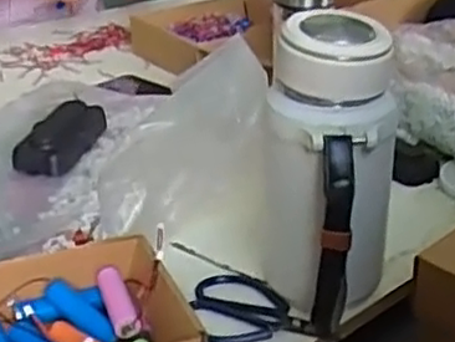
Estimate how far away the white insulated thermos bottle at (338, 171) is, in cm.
60.1
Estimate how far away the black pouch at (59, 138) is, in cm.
72.1
